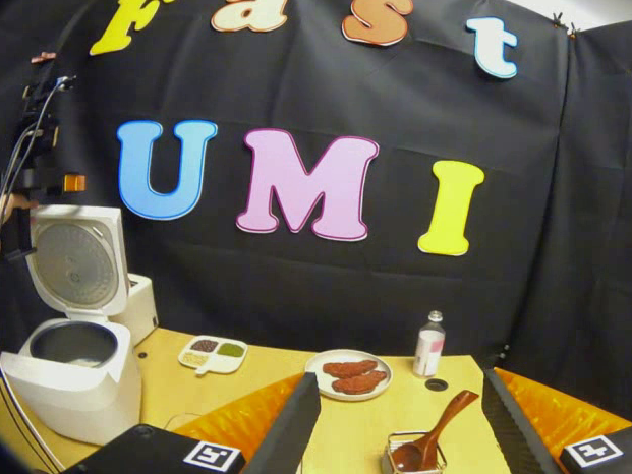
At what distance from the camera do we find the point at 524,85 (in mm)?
777

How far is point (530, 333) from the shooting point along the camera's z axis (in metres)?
0.873

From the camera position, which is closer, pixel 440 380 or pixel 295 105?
pixel 440 380

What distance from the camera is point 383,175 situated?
2.772 feet

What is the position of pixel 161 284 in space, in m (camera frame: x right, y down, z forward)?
(-0.497, 0.164, 0.935)

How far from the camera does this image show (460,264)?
88.9 cm

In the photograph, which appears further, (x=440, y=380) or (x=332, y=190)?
(x=332, y=190)

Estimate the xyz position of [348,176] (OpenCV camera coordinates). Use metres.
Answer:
(0.083, -0.181, 0.847)

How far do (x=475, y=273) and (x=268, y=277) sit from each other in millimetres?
615

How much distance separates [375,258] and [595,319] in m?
0.699

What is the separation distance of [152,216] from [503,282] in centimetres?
111.0

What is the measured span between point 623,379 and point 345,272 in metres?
0.897

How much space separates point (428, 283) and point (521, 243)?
13.39 inches

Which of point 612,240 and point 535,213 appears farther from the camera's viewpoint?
point 535,213

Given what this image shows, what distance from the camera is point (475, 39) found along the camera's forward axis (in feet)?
2.467

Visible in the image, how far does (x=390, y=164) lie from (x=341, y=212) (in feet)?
0.645

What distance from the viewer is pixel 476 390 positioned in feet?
1.977

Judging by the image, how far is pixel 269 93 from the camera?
0.814m

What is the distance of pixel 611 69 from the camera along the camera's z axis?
584 millimetres

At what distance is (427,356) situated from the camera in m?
0.669

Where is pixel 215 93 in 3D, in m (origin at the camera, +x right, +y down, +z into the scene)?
(-0.314, -0.451, 0.819)
